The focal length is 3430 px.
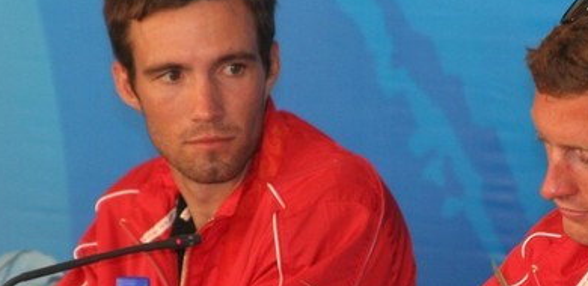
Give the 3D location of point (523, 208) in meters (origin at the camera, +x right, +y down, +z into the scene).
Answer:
(0.46, 0.13, 6.78)

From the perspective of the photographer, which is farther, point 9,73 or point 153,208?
point 9,73

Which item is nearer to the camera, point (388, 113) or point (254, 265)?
point (254, 265)

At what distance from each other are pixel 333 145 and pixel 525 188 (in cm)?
85

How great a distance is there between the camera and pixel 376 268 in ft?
18.8

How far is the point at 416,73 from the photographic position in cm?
687

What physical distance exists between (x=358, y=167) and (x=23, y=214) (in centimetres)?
217

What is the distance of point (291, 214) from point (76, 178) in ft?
6.92

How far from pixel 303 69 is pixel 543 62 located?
2.48 m

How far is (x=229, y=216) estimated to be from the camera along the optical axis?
5850 mm

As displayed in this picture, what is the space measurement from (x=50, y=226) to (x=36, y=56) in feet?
1.29

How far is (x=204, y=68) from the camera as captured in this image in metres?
5.85

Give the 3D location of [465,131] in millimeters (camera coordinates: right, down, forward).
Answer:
(340, -22, 6804)

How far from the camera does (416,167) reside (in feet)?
22.8

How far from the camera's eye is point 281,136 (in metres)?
5.99

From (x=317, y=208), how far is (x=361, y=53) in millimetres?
1359

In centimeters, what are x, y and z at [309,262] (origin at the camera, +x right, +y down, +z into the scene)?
(3, 20, 563)

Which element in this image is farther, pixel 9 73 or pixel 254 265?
pixel 9 73

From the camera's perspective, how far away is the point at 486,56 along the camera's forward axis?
22.2 ft

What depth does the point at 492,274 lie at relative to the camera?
6.74m

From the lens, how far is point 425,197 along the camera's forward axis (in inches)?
274
